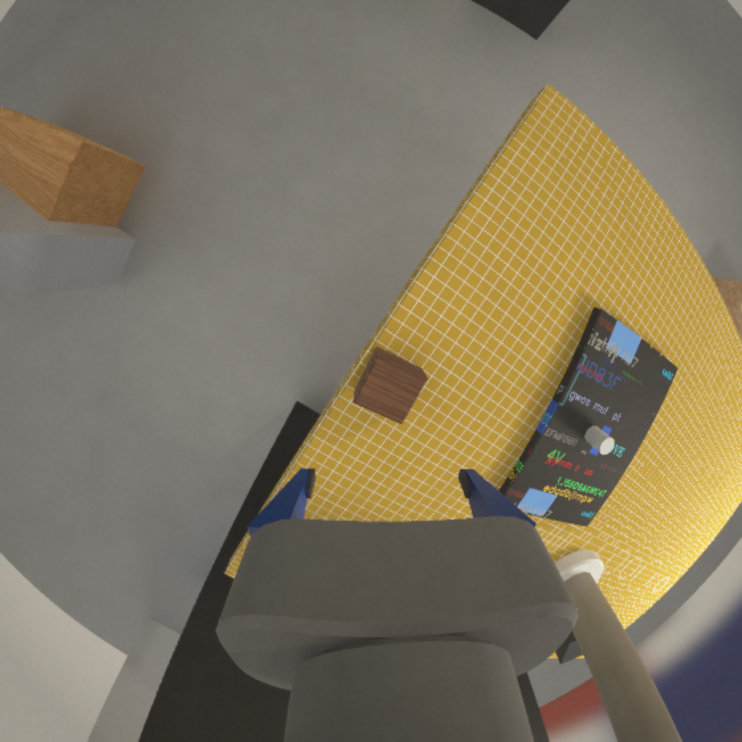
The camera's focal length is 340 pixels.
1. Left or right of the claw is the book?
right
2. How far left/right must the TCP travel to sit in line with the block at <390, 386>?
right by 0.4 centimeters
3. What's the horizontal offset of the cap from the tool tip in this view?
right by 17.8 centimeters
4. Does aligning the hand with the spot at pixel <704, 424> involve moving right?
yes
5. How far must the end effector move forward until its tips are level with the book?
approximately 8.9 centimeters
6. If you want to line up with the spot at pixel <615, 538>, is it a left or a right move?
right
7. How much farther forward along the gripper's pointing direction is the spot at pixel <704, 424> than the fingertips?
approximately 9.8 centimeters
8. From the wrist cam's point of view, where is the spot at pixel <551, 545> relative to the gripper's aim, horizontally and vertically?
right by 19.0 centimeters and down by 18.0 centimeters
